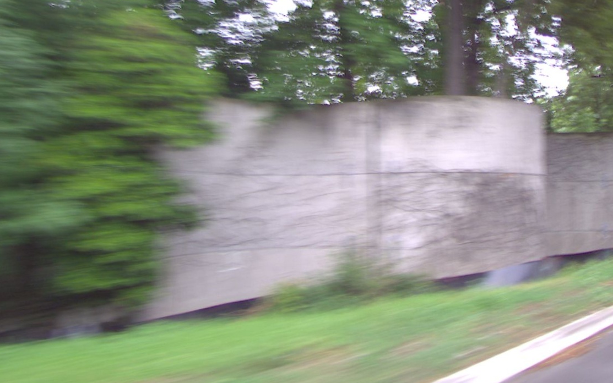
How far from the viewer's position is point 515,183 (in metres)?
11.1

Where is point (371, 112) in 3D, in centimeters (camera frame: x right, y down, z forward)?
(139, -162, 1152)

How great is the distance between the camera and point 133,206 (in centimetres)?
764

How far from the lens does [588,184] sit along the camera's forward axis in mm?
16366

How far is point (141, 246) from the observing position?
7.83 meters

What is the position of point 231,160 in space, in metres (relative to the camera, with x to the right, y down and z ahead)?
(-1.52, -0.61, 11.38)

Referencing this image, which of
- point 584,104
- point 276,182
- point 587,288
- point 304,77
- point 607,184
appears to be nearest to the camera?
point 587,288

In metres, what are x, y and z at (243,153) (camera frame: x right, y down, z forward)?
(-1.27, -0.75, 11.54)

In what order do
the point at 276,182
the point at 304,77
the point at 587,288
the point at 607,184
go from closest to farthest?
the point at 587,288, the point at 304,77, the point at 276,182, the point at 607,184

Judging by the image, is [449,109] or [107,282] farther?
[449,109]

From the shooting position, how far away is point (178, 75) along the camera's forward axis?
8.21 m

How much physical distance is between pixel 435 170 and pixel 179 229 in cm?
514

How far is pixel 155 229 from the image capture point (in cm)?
851

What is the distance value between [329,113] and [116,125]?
15.7ft

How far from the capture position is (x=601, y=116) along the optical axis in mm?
24445

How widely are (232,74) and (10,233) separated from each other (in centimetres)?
753

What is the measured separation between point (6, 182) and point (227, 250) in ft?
15.2

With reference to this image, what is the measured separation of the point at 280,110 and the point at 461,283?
16.7 feet

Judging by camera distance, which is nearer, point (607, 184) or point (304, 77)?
point (304, 77)

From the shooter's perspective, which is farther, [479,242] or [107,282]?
[479,242]

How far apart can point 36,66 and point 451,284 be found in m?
7.80

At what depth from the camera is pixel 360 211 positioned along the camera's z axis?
11.6 meters

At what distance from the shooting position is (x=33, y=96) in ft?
27.7
